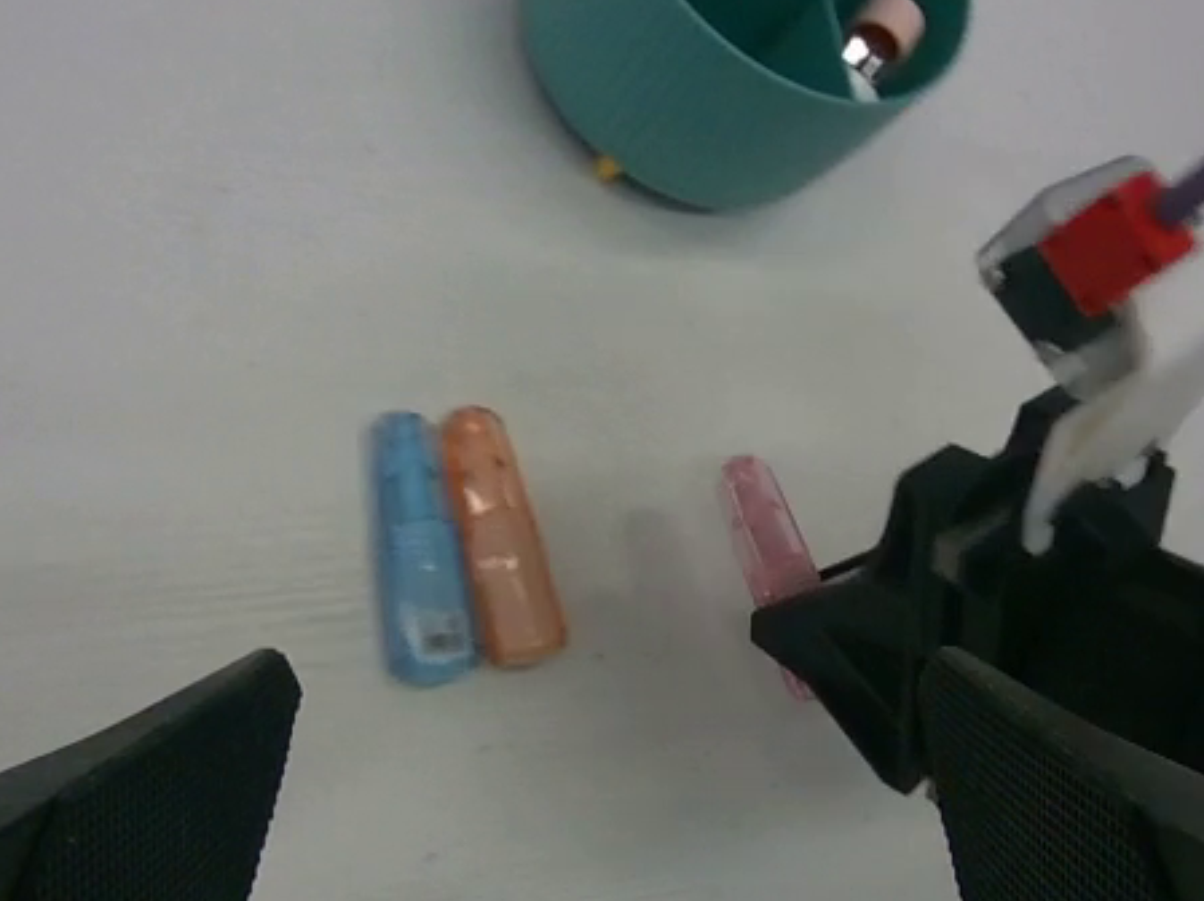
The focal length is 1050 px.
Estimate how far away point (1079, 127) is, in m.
0.54
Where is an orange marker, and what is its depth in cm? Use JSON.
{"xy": [518, 615], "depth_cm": 33.0}
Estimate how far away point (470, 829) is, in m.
0.32
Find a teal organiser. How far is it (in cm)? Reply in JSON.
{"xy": [679, 17], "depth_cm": 30.8}
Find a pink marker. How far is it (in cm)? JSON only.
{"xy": [776, 561], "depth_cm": 35.8}
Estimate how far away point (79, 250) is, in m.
0.30
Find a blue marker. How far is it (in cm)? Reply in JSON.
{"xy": [425, 593], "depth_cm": 31.8}
